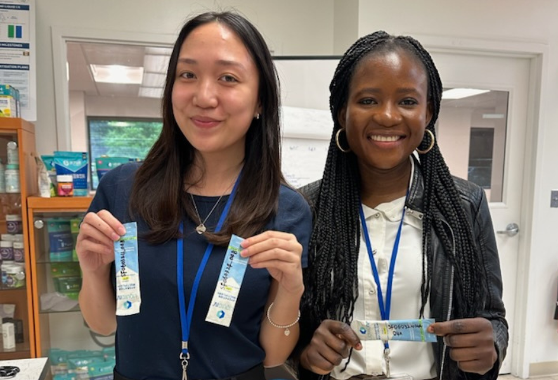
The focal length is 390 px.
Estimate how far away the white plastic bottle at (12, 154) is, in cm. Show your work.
Edges: (12, 141), (12, 164)
True span ≈ 12.3 cm
Span in pixels = 164 - 141 = 23 px
Depth = focal length · true span / span in pixels = 390 · 12.3 / 23 = 208.6 cm
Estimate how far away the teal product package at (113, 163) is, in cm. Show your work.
Edges: (98, 180), (136, 159)
True span ≈ 23.8 cm
Span in pixels = √((136 - 98)² + (180 - 159)²) = 43 px
Depth = focal length · true span / span in pixels = 390 · 23.8 / 43 = 215.9 cm
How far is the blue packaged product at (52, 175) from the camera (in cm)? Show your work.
Edges: (46, 154), (56, 195)
True span ≈ 22.9 cm
Span in pixels = √((56 - 46)² + (195 - 154)²) = 42 px
Depth = focal length · true span / span in pixels = 390 · 22.9 / 42 = 212.6 cm
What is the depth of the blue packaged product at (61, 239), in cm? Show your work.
Edges: (58, 217), (62, 261)
True span ≈ 24.8 cm
Span in pixels = √((62 - 58)² + (261 - 217)²) = 44 px
Depth = focal length · true span / span in pixels = 390 · 24.8 / 44 = 219.8 cm
